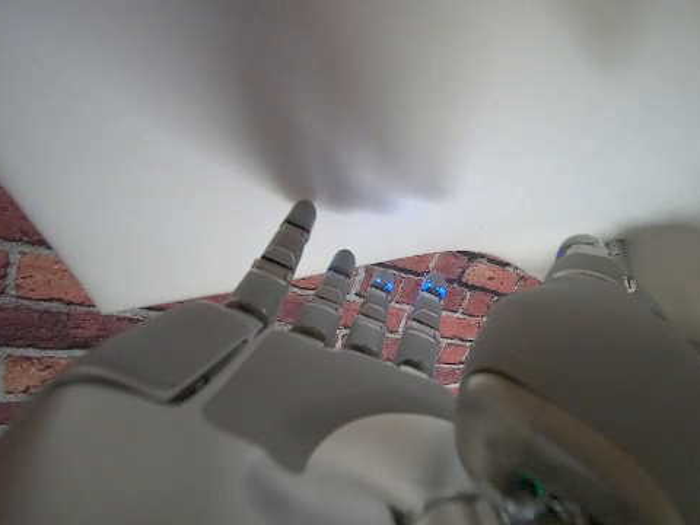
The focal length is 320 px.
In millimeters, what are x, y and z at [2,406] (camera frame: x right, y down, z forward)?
(-454, 177, 484)

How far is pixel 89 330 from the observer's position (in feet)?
1.563

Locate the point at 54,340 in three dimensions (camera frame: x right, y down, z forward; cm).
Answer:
(-37.7, 9.5, 46.8)

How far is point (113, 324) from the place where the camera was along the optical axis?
1.582 ft

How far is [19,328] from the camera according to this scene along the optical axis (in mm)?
450

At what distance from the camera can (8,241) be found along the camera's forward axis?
16.14 inches

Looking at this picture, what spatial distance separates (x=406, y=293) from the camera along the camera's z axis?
648 mm

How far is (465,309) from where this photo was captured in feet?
2.428

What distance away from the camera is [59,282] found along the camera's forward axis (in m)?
0.442

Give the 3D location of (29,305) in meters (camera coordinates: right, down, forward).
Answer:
(-0.382, 0.049, 0.443)

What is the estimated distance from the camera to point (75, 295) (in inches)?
17.88

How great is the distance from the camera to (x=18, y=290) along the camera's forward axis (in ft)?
1.419
